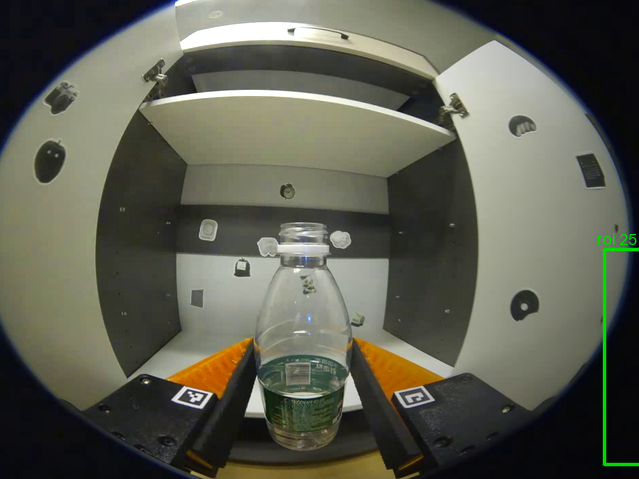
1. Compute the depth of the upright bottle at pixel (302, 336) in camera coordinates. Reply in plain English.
The range from the camera to the upright bottle at pixel (302, 336) is 109 mm.
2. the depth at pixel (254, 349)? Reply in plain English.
Pixel (254, 349) sits 122 mm from the camera.
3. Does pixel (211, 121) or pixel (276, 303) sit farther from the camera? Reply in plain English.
Of pixel (211, 121) and pixel (276, 303), the more remote from the camera is pixel (211, 121).
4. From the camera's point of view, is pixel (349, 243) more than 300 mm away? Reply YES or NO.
YES.
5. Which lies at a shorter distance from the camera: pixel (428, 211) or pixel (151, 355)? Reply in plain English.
Measured from the camera, the closer of pixel (428, 211) and pixel (151, 355) is pixel (151, 355).
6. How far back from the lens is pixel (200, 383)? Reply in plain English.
Measured from the camera, pixel (200, 383) is 74 mm away.
